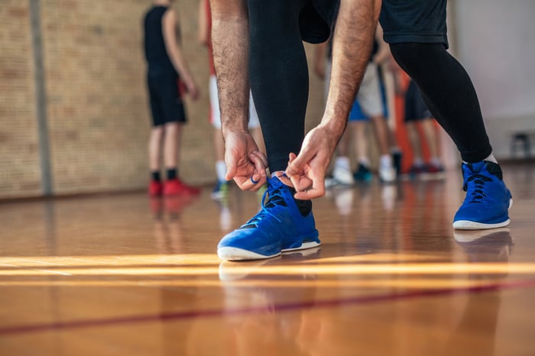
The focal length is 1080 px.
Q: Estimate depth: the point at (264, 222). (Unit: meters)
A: 2.78 metres
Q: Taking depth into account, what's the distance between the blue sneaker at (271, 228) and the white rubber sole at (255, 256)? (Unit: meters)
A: 0.09 metres
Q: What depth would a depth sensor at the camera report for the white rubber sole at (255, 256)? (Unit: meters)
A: 2.73 metres
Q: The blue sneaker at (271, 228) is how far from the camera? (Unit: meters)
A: 2.78 metres
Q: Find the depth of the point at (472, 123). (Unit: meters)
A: 3.11 metres
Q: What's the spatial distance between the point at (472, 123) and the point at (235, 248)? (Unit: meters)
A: 0.85 metres
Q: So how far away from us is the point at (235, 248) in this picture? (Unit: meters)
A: 2.70 metres
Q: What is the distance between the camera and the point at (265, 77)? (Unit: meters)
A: 2.93 metres
